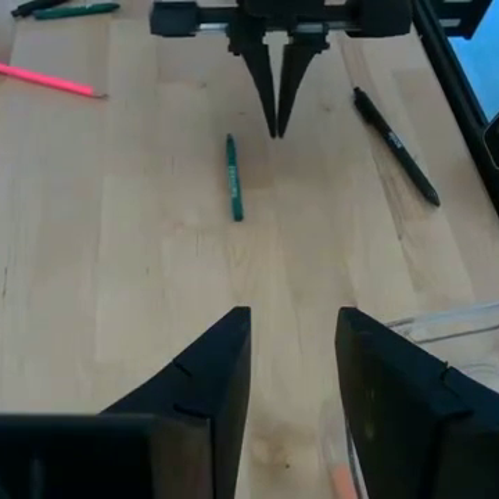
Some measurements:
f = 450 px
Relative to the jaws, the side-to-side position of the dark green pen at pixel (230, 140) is 1.3 inches left.
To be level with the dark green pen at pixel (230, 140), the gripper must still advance 12.4 inches.
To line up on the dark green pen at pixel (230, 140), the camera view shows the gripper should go up.
